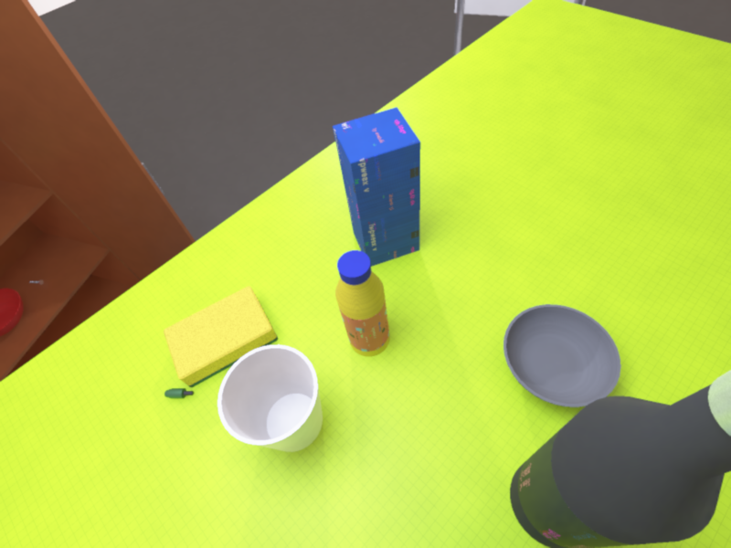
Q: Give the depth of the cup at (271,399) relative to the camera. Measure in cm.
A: 45.6
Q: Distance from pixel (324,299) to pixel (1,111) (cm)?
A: 106.0
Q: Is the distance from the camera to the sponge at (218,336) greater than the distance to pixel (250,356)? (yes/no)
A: yes
